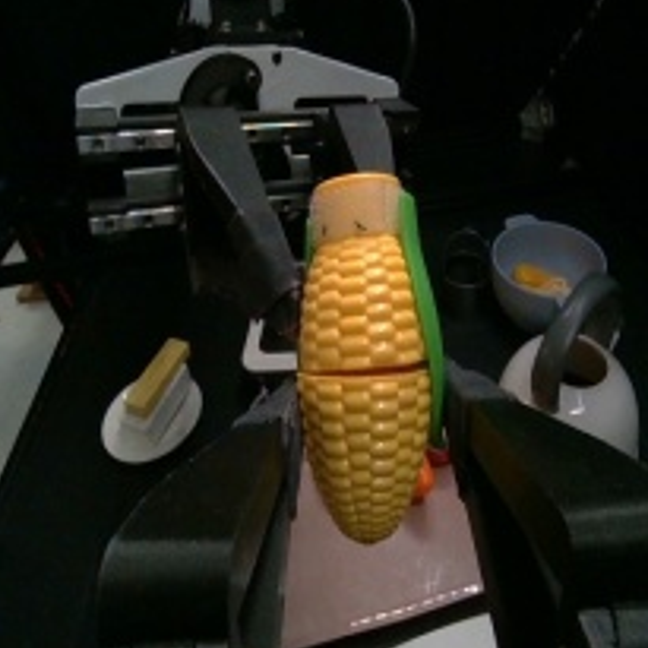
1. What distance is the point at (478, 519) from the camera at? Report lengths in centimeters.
11.5 cm
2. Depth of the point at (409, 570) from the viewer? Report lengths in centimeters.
37.8 cm
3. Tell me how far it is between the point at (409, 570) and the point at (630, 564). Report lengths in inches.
13.0 in
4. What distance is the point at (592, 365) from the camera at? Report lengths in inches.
16.4 in
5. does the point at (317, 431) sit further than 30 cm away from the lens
Nope
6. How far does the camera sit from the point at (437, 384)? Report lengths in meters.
0.122 m
